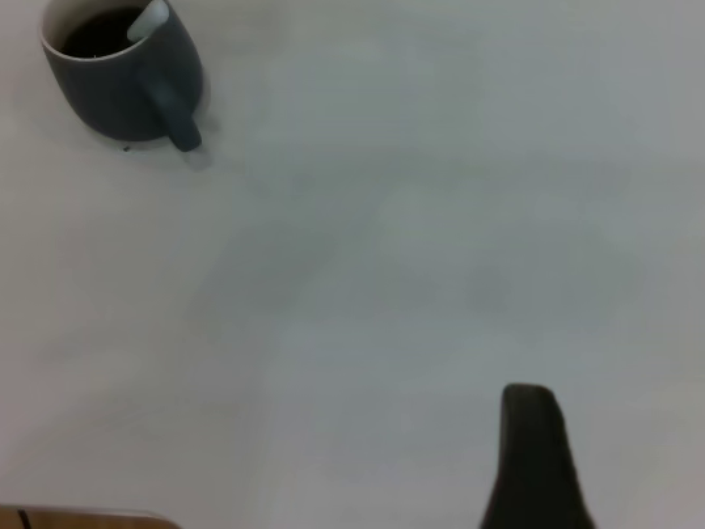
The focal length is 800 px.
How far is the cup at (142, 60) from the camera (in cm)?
55.1
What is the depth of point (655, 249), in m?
0.545
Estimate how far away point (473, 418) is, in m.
0.490
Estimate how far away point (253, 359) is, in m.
0.510
